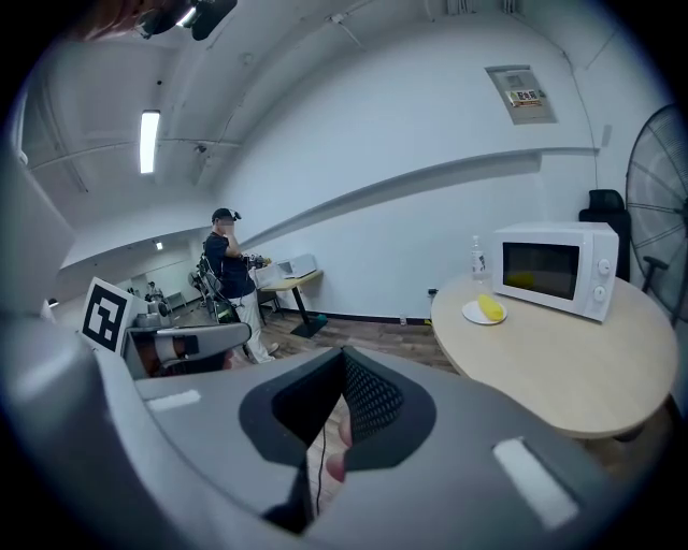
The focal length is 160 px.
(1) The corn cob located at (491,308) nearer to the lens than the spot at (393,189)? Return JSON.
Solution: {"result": true}
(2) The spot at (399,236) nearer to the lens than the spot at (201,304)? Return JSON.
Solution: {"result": true}
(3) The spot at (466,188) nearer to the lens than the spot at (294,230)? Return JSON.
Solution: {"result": true}
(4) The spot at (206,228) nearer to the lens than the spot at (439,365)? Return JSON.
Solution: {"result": false}
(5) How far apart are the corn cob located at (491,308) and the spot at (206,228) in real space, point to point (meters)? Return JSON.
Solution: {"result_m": 5.05}
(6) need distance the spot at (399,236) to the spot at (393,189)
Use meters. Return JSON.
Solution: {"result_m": 0.44}
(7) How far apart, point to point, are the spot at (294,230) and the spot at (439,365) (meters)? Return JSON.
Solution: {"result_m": 2.24}
